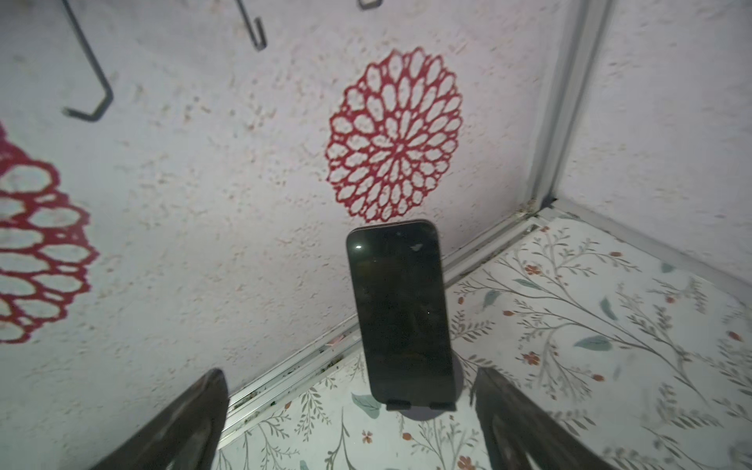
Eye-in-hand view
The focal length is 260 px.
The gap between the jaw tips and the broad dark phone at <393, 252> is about 4.5 inches.
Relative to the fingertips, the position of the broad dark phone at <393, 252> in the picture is higher.
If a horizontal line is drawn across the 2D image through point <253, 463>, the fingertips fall above it.
